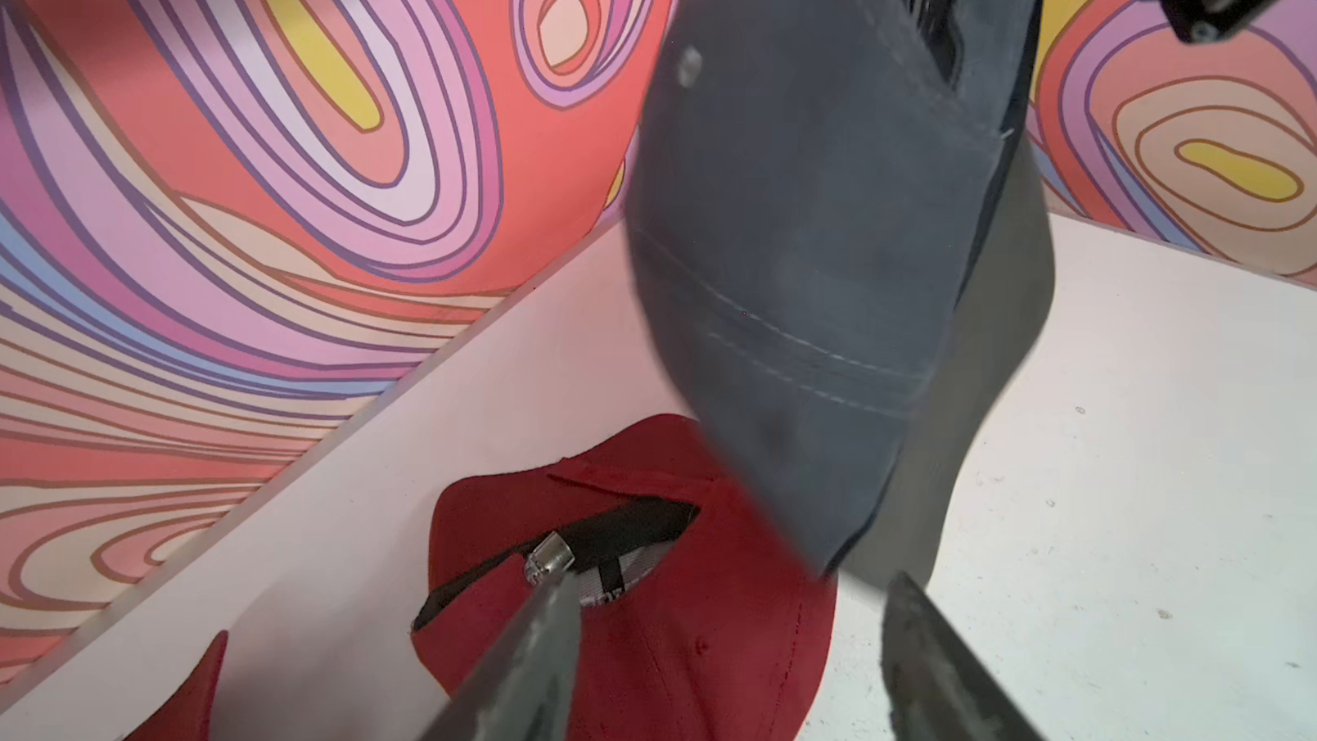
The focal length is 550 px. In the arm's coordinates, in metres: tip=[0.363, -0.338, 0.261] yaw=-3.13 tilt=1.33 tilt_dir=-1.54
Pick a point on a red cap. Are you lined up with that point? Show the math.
Red cap: at (683, 666)
Going straight down, the gripper lands: below the image
Gap right in the image ≈ -0.036 m
Gap up in the image ≈ 0.051 m
Image right, in the arm's axes = (cos(yaw), sin(yaw)) = (cos(-3.13), sin(-3.13)) = (-1.000, -0.012)
Image up, in the arm's axes = (-sin(yaw), cos(yaw)) = (0.012, -1.000)
Move = gap right × image right + gap up × image up = -0.036 × (-1.000, -0.012) + 0.051 × (0.012, -1.000) = (0.037, -0.051) m
New position = tip + move = (0.363, -0.338) + (0.037, -0.051) = (0.400, -0.389) m
Length of the move = √(0.037² + (-0.051)²) = 0.063 m
Lined up (within 0.02 m)? 0.063 ≥ 0.02, so no
